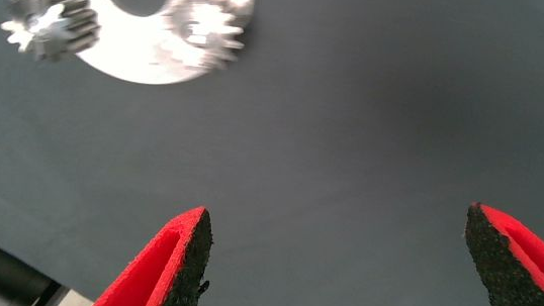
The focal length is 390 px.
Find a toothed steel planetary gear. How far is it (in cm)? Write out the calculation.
Location: (52, 24)
Edge pixels: (2, 28), (97, 17)
Apparent size = √((97 − 2)² + (28 − 17)²) = 96 px
Physical size ≈ 5.4 cm
Distance = focal length × physical size ÷ apparent size = 390 × 5.4 ÷ 96 = 21.9 cm
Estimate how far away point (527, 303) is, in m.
0.072
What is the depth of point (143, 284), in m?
0.073
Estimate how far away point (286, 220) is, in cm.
28.9
